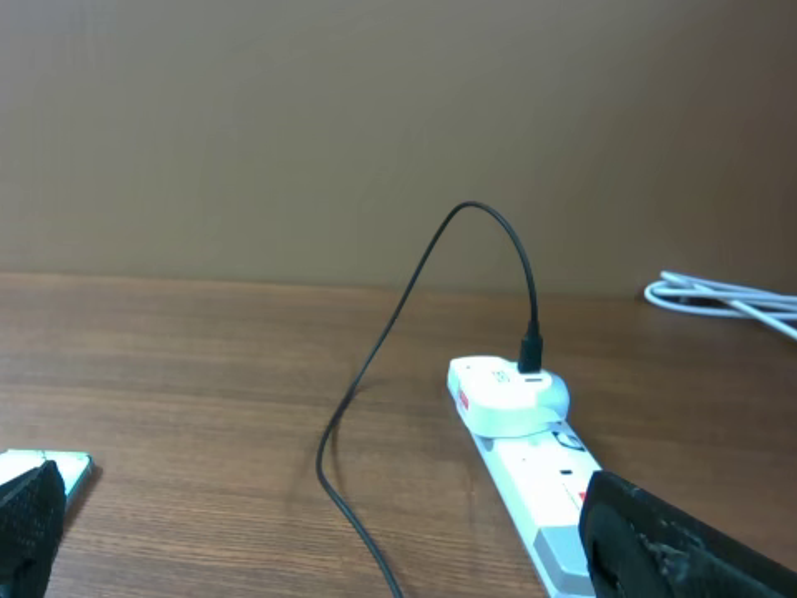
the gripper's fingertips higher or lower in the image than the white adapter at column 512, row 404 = lower
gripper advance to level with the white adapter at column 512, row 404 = 21.8 cm
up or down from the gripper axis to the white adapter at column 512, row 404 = down
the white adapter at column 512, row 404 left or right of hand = right
